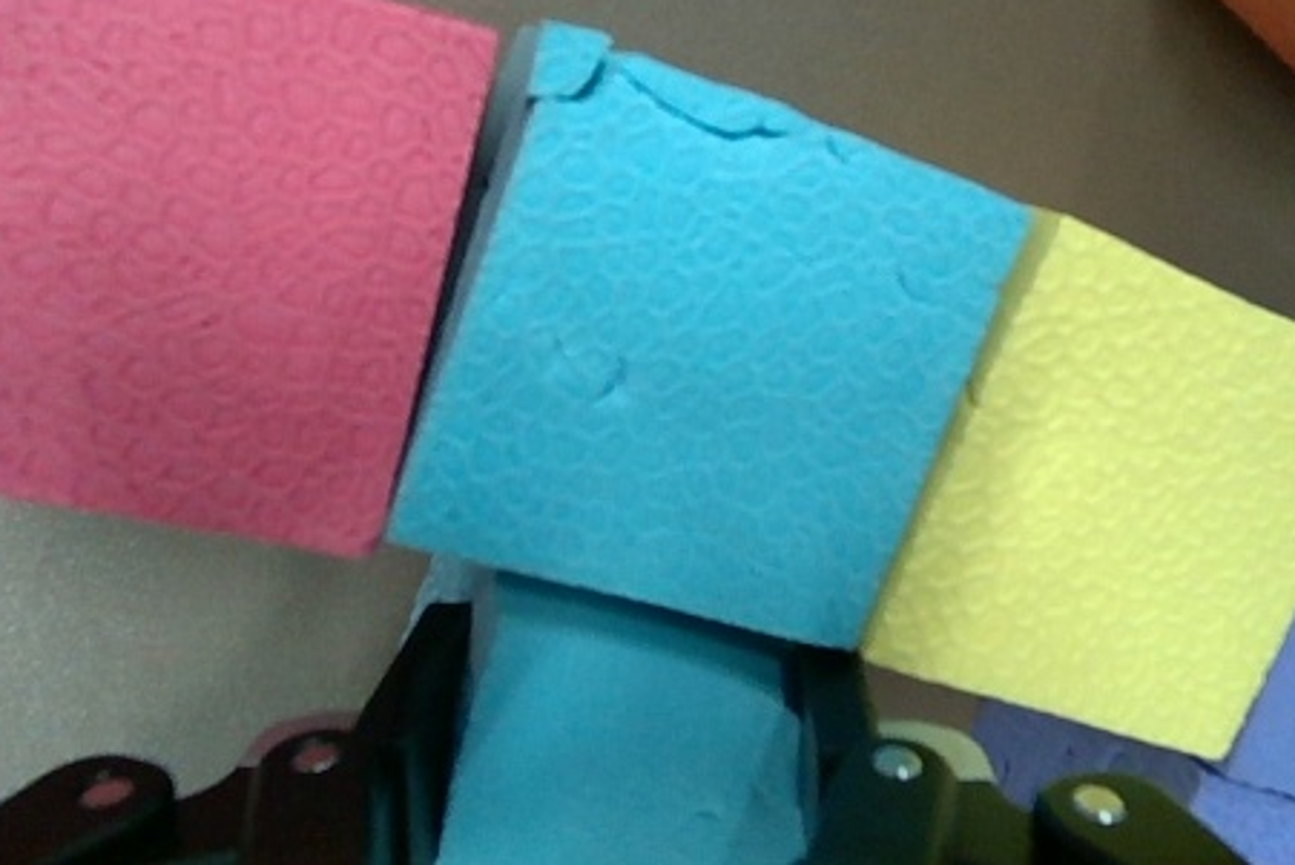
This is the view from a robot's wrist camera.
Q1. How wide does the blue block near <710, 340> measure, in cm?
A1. Around 5.7 cm across.

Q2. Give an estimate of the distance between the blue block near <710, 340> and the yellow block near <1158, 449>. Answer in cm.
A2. Approximately 6.0 cm.

